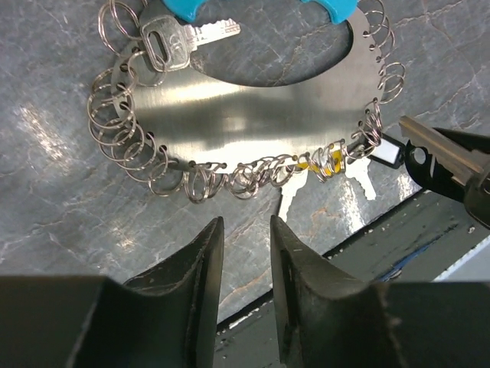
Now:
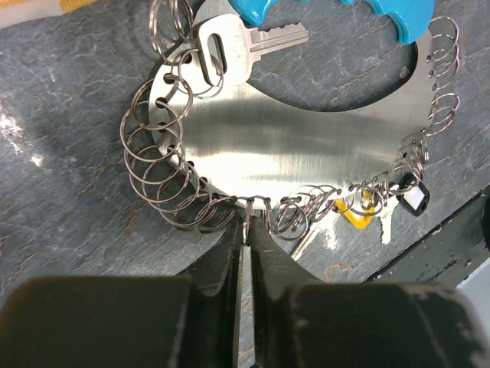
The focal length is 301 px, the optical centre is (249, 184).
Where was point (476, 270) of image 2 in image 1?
[485, 240]
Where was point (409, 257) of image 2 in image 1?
[401, 215]
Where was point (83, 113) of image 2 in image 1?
[87, 49]
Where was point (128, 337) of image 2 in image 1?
on the gripper
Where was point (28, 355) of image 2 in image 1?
on the gripper
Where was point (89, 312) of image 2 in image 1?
on the gripper
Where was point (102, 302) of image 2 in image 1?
on the gripper
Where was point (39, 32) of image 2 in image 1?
out of view
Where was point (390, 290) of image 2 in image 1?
on the gripper
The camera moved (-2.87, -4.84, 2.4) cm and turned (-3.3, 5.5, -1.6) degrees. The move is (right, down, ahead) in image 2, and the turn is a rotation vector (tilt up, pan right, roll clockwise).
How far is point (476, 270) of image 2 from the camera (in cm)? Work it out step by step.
In image 1: (485, 240)
Lens distortion: small
With the camera's turn undone = (485, 240) rotated by (3.3, -5.5, 1.6) degrees = (438, 225)
Parallax in y = 225 - 270 = -45 px
Pixels from centre = 225 - 184 = 41 px
Depth = (focal length * move down - pixels from centre * move ahead) / parallax = (301 * (-4.84) - 41 * 2.4) / (-45) = (-1456.84 - 98.4) / (-45) = -1555.24 / (-45) = 34.6 cm
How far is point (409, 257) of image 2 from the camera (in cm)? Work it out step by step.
In image 1: (401, 215)
Lens distortion: small
With the camera's turn undone = (401, 215) rotated by (3.3, -5.5, 1.6) degrees = (365, 200)
Parallax in y = 200 - 257 = -57 px
Pixels from centre = 200 - 184 = 16 px
Depth = (focal length * move down - pixels from centre * move ahead) / parallax = (301 * (-4.84) - 16 * 2.4) / (-57) = (-1456.84 - 38.4) / (-57) = -1495.24 / (-57) = 26.2 cm
